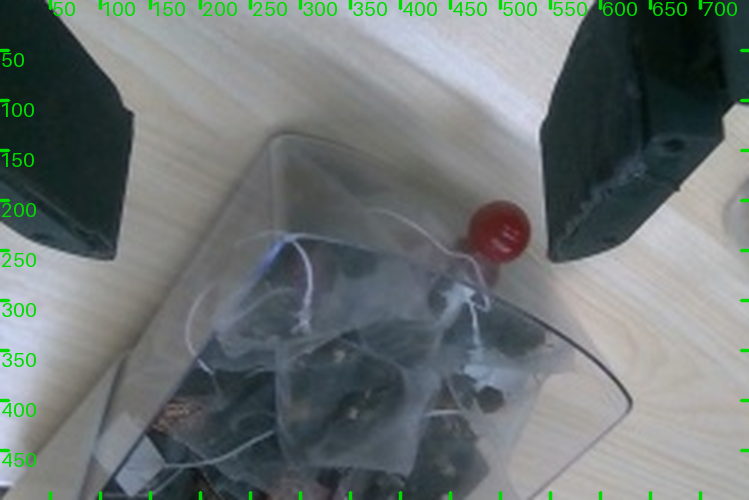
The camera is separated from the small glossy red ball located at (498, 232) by 18 cm.
